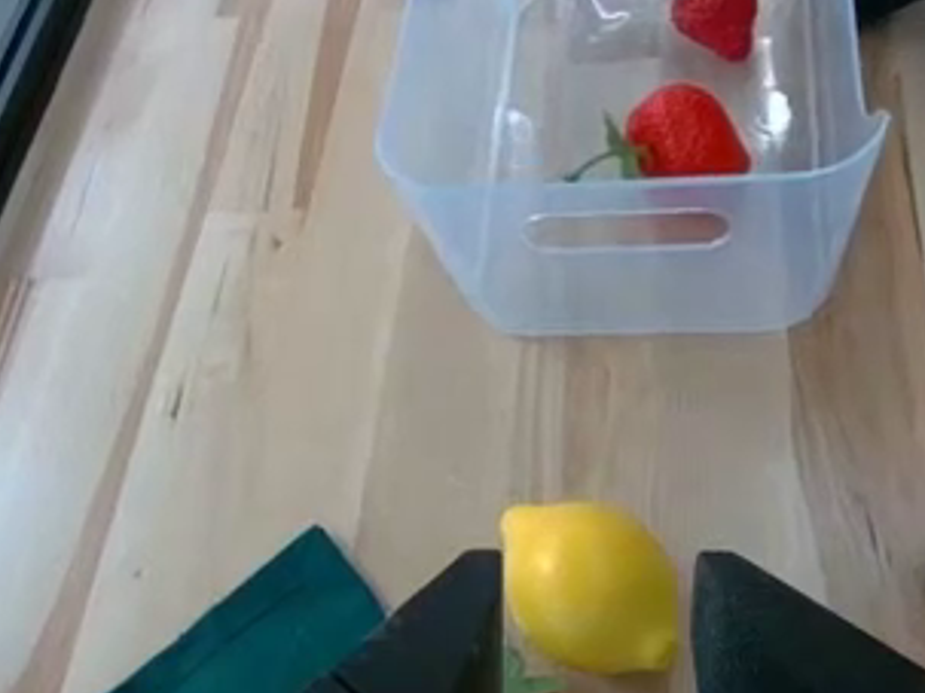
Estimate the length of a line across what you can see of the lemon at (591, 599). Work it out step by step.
Real span ≈ 4.5 cm
Edge pixels: (586, 501), (595, 669)
Span in pixels = √((595 − 586)² + (669 − 501)²) = 168 px
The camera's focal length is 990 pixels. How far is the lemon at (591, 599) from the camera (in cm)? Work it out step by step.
Depth = focal length × real span / span in pixels = 990 × 4.5 / 168 = 26.5 cm
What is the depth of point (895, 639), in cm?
27.0
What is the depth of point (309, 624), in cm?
30.0
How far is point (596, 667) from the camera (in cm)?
26.4
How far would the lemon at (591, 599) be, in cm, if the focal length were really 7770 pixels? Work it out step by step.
Depth = focal length × real span / span in pixels = 7770 × 4.5 / 168 = 208.1 cm
